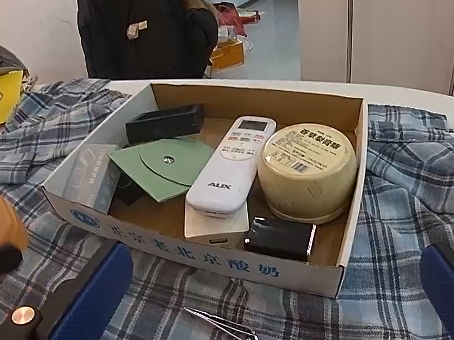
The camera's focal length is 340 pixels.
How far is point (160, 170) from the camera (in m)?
0.254
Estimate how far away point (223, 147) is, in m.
0.283
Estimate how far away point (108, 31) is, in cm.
132.9
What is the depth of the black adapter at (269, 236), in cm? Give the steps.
Actual size: about 4.1 cm
Edges: (246, 232), (311, 244)
Size in the image = sqrt((311 - 246)^2 + (244 - 232)^2) = 66 px
Distance from the camera = focal length * actual size / size in the image = 340 * 4.1 / 66 = 21.1 cm
